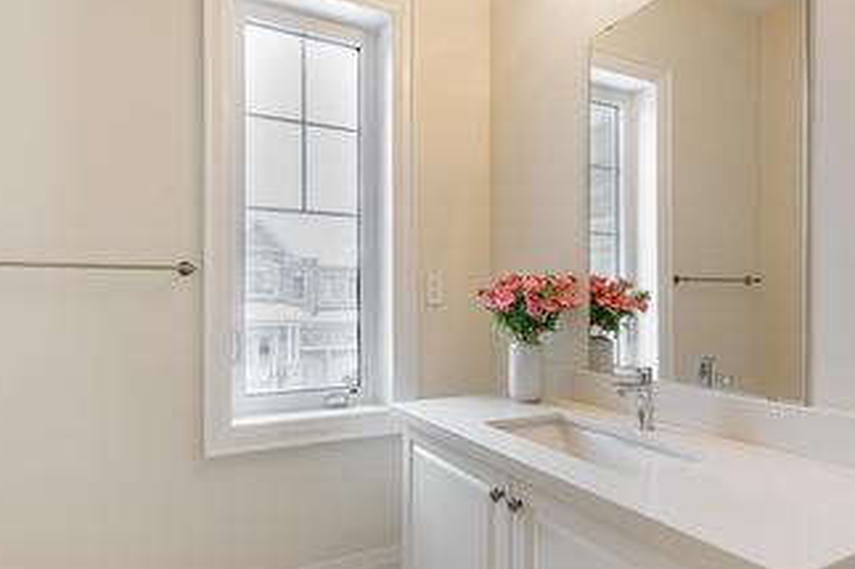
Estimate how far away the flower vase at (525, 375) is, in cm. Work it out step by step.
Opposite edges: (525, 342), (525, 403)
True span ≈ 19.5 cm
Span in the image = 403 - 342 = 61 px
Focal length ≈ 560 px
Depth = focal length * true span / span in the image = 560 * 19.5 / 61 = 179.0 cm
